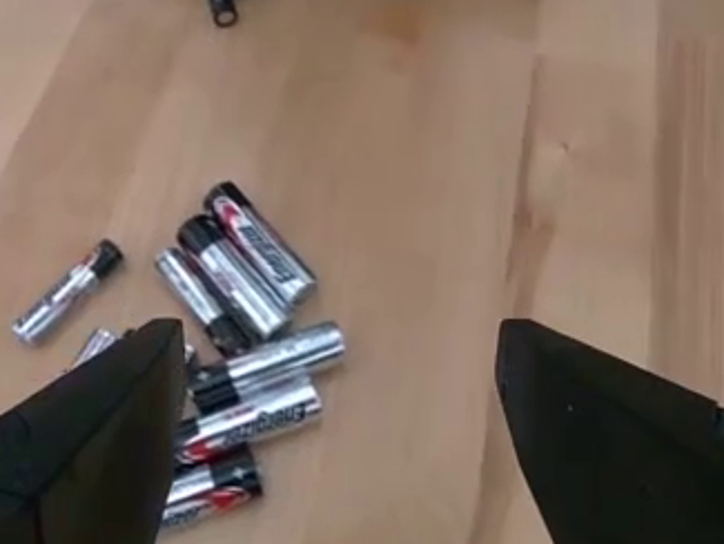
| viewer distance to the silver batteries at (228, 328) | 9.2 inches. |
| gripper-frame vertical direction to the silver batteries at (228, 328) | Down. |
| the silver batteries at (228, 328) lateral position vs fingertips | Left 1.2 inches. |
